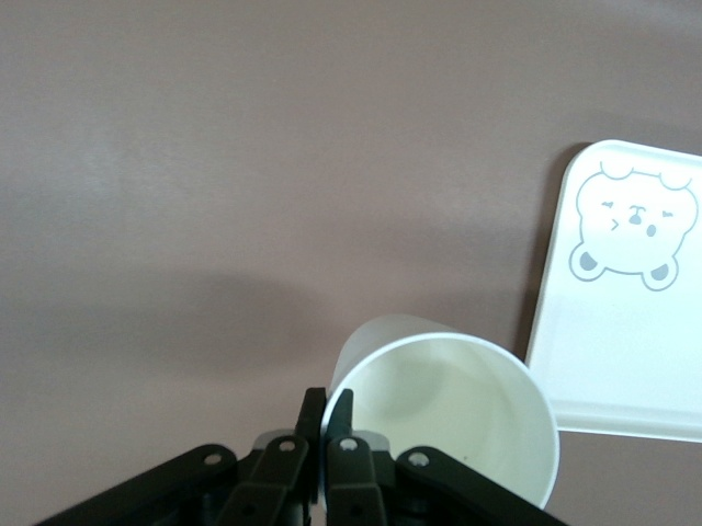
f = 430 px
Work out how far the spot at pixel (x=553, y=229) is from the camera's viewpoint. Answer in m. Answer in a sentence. The z-distance from the camera to the spot at pixel (x=553, y=229) is 0.314 m.
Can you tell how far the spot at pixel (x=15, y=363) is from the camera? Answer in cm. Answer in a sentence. The depth of the spot at pixel (x=15, y=363) is 28.7 cm.
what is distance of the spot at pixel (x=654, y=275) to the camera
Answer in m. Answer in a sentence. In camera coordinates, the spot at pixel (x=654, y=275) has a depth of 0.328 m.
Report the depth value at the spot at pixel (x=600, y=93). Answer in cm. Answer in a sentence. The spot at pixel (x=600, y=93) sits 30.7 cm from the camera.
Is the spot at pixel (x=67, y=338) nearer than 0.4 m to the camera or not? Yes
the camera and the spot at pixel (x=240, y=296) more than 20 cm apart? Yes
